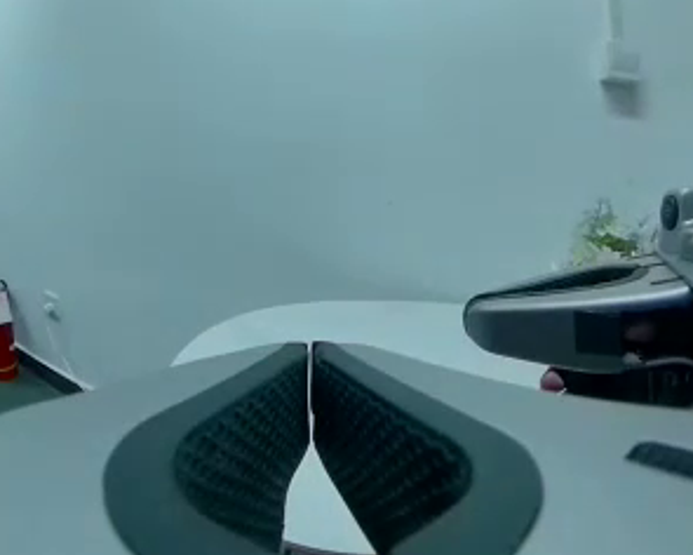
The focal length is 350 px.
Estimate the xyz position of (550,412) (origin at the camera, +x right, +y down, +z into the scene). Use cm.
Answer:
(4.3, 3.1, 7.5)

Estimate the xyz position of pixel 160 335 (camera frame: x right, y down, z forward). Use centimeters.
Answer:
(-59.2, 21.3, 110.3)

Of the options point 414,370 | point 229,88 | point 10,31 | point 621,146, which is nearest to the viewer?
point 414,370

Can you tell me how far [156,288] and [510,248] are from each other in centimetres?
101.6

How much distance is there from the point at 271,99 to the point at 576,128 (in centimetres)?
75.9

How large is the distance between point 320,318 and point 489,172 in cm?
50.1

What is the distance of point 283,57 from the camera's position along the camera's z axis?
777 mm

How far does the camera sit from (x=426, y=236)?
0.855m

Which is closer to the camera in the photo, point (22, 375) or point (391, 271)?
point (391, 271)

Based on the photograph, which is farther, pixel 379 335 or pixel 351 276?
pixel 351 276

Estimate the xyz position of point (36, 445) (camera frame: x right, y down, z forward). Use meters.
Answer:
(-0.056, 0.037, 0.055)

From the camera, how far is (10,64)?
941mm

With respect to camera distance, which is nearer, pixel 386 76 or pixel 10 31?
pixel 386 76

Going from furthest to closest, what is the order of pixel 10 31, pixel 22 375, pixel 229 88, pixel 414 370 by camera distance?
pixel 22 375 → pixel 10 31 → pixel 229 88 → pixel 414 370

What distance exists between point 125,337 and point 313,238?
31.17 inches

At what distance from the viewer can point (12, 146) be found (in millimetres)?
1048

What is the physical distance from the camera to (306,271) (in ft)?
3.074

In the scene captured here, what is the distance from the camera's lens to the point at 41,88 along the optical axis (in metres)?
0.942

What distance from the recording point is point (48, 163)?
1.025 m

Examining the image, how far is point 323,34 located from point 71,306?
1.333m

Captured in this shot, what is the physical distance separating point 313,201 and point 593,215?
64.9 cm

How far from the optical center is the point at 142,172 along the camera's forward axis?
0.951 metres

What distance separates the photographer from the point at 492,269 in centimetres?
84.9
